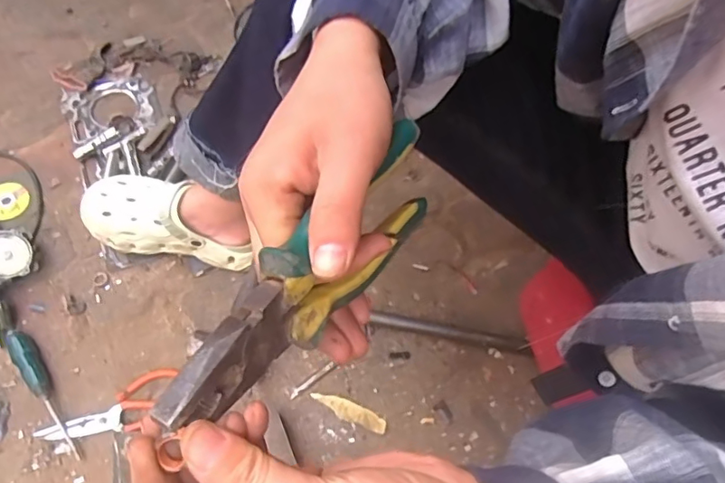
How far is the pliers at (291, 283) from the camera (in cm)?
24.0
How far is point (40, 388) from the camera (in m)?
0.671
